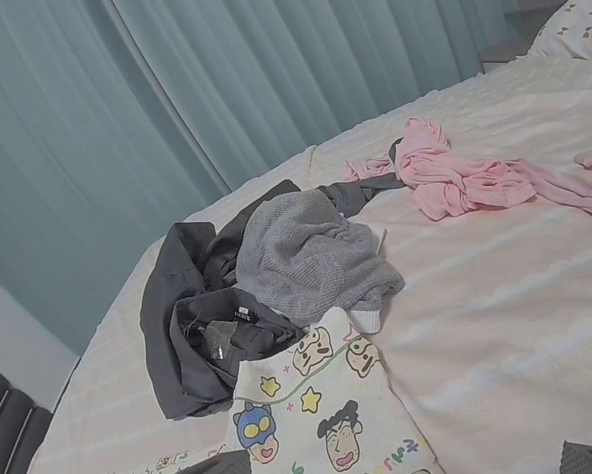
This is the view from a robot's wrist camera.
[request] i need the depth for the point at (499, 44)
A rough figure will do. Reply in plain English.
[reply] Roughly 126 cm from the viewpoint.
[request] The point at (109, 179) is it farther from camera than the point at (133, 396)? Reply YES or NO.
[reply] YES.
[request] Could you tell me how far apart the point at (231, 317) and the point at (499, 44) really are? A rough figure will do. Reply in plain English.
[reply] About 169 cm.
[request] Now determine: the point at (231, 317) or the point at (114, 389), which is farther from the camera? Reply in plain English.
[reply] The point at (114, 389) is farther.
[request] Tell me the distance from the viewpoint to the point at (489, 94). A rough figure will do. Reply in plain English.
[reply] Somewhere near 73 cm.
